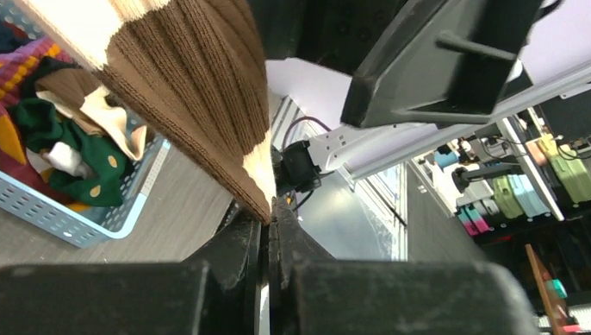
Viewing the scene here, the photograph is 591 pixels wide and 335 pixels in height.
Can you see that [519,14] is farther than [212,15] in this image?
Yes

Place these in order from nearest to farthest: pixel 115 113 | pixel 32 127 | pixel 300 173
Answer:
1. pixel 32 127
2. pixel 115 113
3. pixel 300 173

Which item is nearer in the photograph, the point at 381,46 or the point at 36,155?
the point at 381,46

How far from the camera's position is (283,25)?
0.502 feet

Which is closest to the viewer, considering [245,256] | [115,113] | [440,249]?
[245,256]

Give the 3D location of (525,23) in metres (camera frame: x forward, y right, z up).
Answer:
(0.123, 0.074, 0.046)

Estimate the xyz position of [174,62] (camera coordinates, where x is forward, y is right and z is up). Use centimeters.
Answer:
(8.0, -2.7, 2.3)

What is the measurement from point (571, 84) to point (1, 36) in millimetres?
996

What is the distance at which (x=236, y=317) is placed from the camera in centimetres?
5.2

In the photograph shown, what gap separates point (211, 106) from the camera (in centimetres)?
9.1

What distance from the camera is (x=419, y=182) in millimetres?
1539

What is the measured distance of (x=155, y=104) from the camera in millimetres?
79

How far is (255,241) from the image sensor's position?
97mm

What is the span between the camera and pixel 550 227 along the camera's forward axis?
4302 mm

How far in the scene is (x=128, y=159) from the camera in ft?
1.526

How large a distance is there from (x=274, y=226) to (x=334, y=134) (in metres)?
0.526

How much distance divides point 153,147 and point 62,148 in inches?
4.90

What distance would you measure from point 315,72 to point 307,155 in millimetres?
344

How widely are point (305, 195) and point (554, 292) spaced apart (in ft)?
9.455

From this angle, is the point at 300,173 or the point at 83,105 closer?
the point at 83,105

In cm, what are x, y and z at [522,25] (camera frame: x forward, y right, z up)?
(12.3, 7.3, 4.6)

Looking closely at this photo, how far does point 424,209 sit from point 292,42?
390.5 cm

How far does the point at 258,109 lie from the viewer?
3.98 inches
